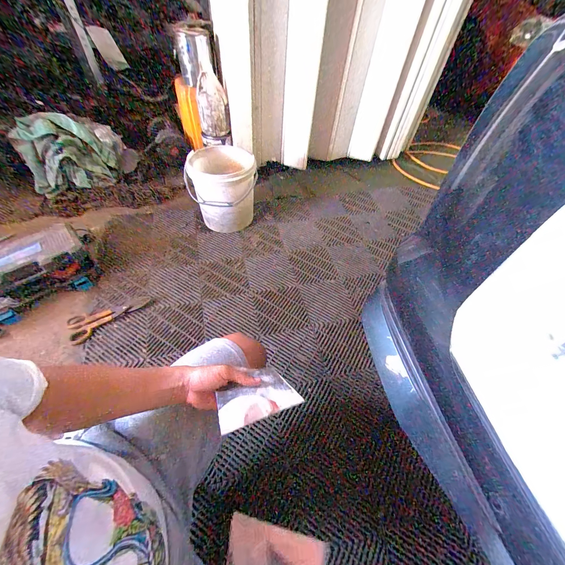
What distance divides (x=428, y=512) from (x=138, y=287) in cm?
119.1

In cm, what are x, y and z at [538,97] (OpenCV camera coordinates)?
(32.1, -23.2, 33.4)

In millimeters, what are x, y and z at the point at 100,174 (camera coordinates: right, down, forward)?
(-907, -536, 1330)

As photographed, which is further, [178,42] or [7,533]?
[178,42]

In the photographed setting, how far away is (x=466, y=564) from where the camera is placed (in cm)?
65.2

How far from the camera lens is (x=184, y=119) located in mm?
1445

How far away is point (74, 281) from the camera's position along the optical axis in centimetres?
102.2

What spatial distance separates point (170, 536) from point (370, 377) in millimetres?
699

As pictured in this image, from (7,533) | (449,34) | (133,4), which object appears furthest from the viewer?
(449,34)

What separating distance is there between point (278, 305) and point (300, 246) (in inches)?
13.86

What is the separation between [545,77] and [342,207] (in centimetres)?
114.2

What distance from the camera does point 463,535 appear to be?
0.676 meters

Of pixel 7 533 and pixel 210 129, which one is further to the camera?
pixel 210 129

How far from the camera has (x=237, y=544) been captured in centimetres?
38.3

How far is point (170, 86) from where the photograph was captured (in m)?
1.361

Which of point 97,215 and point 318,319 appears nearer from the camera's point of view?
point 318,319

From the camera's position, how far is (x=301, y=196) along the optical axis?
1499 mm

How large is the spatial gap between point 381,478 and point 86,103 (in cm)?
210.8

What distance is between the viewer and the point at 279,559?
13.89 inches

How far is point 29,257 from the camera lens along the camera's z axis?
3.160ft

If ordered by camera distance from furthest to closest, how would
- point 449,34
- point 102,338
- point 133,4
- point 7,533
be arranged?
point 449,34 → point 133,4 → point 102,338 → point 7,533

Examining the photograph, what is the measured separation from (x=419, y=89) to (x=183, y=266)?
1.529 metres

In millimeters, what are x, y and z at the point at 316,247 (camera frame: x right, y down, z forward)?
(163, -169, 1292)
